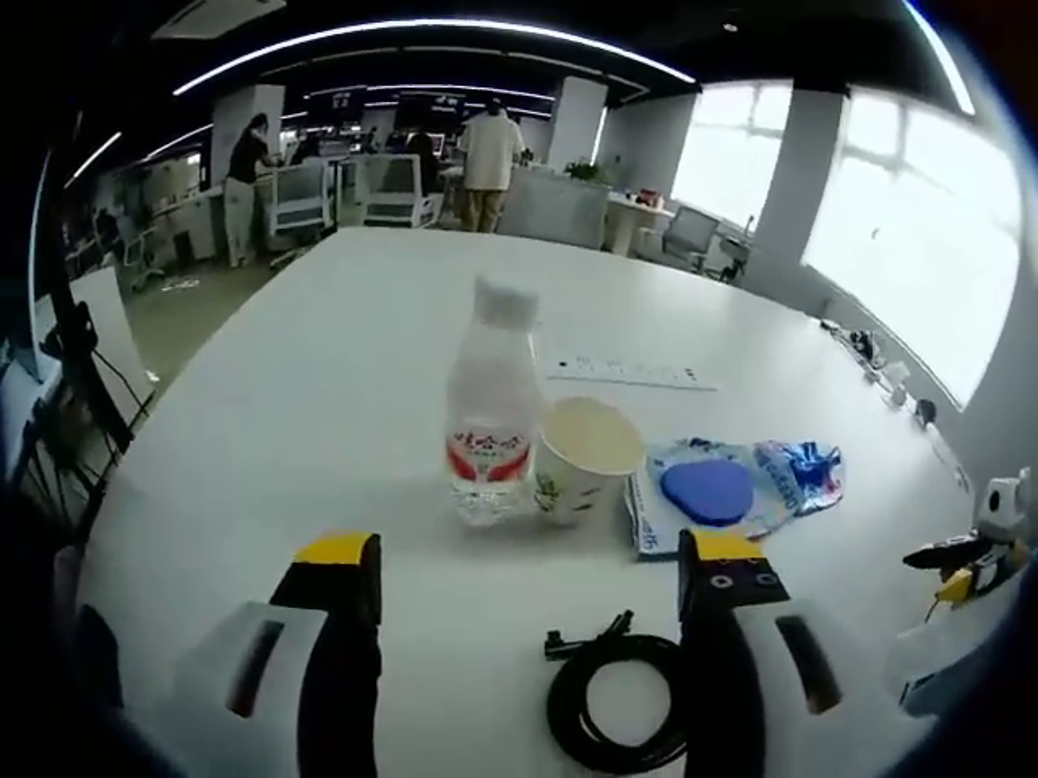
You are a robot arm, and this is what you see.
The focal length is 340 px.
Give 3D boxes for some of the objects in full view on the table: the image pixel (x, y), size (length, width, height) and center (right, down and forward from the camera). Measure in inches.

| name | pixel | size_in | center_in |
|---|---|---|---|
| clear plastic bottle | [493, 393] | [1.9, 0.9, 6.7] | [-0.6, 1.3, 7.4] |

